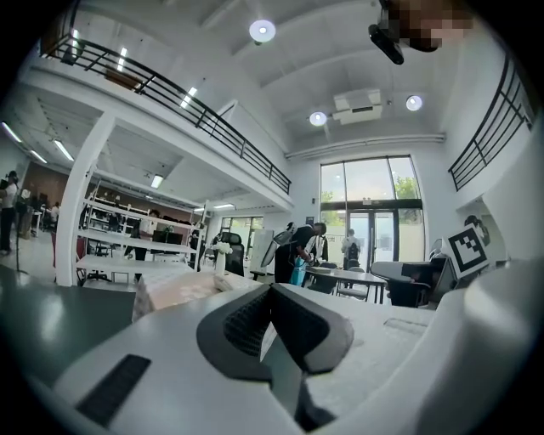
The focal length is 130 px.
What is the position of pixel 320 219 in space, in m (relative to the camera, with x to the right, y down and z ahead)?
(1.730, 0.049, 4.336)

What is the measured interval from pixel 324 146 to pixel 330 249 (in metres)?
3.632

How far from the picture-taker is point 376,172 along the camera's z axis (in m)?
3.657

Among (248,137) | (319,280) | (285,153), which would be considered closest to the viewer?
(319,280)

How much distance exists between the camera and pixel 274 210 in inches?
200.10

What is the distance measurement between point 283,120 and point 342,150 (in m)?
2.560

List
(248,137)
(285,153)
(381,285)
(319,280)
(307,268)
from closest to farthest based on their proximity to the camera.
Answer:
(381,285)
(307,268)
(319,280)
(248,137)
(285,153)

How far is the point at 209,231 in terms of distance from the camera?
586.8 centimetres

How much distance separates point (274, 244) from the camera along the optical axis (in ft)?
5.822

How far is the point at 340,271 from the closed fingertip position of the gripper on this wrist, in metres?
2.081

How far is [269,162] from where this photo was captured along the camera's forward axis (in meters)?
3.924

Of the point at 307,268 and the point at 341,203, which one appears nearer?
the point at 307,268

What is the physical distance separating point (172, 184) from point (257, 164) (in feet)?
9.345

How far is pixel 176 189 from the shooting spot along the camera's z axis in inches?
156.06

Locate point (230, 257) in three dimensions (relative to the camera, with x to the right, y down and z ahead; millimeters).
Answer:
(-555, 540, 1657)

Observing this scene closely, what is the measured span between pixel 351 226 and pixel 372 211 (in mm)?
867

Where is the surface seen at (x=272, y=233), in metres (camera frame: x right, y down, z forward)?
(0.028, 0.534, 4.513)

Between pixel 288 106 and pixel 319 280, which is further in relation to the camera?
pixel 288 106

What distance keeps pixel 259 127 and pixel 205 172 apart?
2.423 m

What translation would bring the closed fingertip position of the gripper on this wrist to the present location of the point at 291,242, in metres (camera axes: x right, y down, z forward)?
(0.270, 0.280, 1.610)

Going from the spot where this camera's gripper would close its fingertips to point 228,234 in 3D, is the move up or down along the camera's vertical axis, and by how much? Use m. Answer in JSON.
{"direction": "down", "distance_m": 0.177}

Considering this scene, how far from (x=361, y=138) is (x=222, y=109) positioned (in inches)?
199.09

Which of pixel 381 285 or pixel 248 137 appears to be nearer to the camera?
pixel 381 285

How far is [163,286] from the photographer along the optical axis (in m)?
0.523

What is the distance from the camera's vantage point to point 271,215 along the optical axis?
5.183m

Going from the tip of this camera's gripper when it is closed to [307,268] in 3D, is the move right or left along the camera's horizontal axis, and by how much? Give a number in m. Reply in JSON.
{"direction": "right", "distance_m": 0.509}

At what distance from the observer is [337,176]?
14.345 feet
